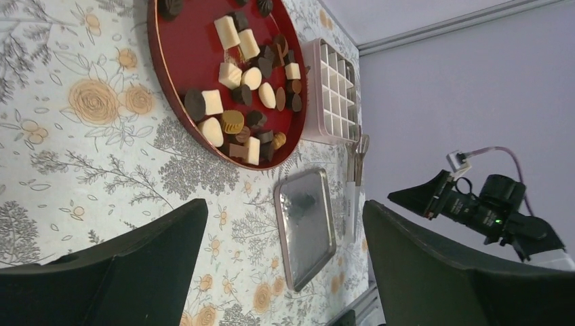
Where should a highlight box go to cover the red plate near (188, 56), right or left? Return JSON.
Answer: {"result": "left"}
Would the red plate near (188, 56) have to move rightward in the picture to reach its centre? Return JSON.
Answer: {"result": "yes"}
